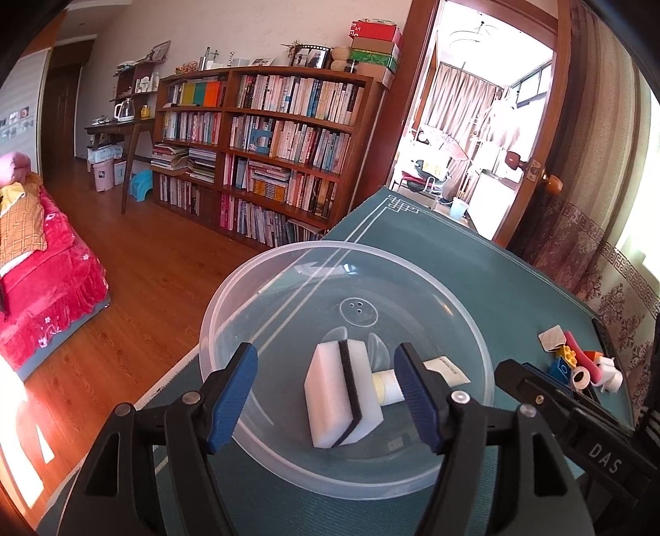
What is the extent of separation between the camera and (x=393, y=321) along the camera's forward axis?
0.765 ft

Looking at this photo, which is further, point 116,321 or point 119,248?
point 119,248

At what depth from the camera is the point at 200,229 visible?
1606mm

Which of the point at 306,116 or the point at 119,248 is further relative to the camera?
the point at 119,248

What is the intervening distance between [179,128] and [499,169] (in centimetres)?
395.9

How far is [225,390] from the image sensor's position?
79mm

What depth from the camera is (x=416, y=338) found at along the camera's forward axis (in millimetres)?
223

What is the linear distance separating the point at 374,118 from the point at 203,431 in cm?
135.9

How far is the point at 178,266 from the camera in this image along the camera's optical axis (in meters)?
1.26

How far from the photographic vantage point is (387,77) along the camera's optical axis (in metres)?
0.86

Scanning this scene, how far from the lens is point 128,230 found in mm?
1399

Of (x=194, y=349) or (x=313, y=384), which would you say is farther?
(x=194, y=349)

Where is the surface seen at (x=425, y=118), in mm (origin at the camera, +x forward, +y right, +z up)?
(3651, 1833, 2976)

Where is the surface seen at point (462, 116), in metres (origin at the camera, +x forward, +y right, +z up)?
(3.363, 2.500, 3.000)

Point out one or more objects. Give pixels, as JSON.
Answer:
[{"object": "clear plastic bowl", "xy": [288, 259]}, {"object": "white tube", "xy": [437, 366]}]

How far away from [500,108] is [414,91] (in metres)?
1.54

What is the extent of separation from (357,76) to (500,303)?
106.3 centimetres

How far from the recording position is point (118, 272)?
1088 mm
